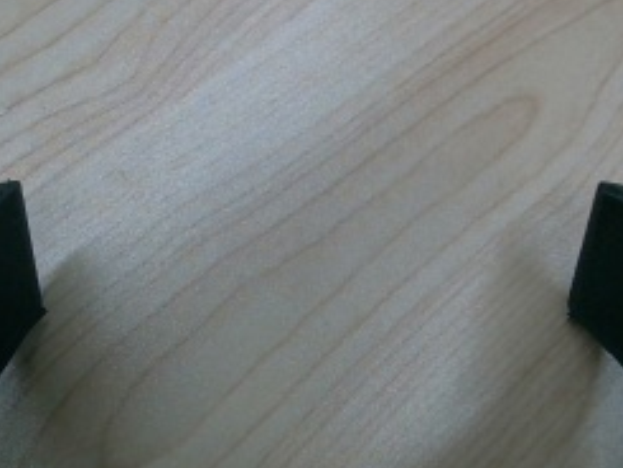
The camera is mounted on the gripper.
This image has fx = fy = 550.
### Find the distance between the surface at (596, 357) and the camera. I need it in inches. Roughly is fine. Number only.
4

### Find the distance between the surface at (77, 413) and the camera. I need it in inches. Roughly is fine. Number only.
4

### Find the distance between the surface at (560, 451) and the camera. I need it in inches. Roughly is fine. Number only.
4

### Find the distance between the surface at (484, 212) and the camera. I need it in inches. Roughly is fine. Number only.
4

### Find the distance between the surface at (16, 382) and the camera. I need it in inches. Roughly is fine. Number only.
4

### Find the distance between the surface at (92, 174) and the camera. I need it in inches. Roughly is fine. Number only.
4

